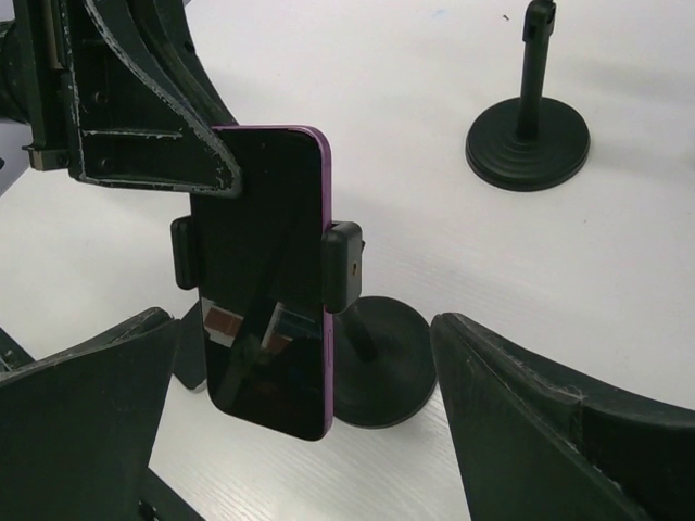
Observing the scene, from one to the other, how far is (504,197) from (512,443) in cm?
39.2

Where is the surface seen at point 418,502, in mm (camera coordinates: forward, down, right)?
(348, 177, 52)

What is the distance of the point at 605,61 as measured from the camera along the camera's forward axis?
51.1 cm

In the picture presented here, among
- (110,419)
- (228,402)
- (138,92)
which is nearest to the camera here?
(110,419)

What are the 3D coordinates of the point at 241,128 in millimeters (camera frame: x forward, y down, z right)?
(193, -55, -45)

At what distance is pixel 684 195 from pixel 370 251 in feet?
0.893

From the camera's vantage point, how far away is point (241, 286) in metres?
0.216

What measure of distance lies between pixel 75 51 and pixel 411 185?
1.144 ft

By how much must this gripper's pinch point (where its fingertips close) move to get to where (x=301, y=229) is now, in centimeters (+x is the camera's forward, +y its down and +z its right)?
(4.6, -3.0, -0.5)

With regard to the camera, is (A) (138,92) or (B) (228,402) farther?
(B) (228,402)

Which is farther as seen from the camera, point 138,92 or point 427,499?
point 427,499

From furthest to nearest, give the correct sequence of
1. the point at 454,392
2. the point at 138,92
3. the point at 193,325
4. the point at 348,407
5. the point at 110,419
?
the point at 193,325
the point at 348,407
the point at 138,92
the point at 454,392
the point at 110,419

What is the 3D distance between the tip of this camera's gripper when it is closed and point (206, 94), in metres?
0.123

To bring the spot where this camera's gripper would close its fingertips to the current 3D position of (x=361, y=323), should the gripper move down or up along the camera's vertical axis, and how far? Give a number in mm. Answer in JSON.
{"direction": "down", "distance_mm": 32}

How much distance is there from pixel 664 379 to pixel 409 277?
20.3cm

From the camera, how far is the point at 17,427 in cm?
6.4

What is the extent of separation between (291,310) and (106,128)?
12.0cm

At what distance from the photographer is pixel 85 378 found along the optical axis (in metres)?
0.085

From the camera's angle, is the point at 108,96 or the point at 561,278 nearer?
the point at 108,96

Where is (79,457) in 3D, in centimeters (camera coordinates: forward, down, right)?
(8.3, 3.7, -5.0)

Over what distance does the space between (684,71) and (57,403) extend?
1.954ft

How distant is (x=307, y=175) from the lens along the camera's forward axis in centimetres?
18.7

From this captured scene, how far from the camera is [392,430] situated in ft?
1.231

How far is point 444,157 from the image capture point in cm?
49.6

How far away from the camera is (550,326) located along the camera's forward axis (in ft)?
1.279

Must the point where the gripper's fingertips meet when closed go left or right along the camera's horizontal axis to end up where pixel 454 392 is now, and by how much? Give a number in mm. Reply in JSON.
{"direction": "right", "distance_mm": 43}

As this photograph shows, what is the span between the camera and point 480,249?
1.431ft
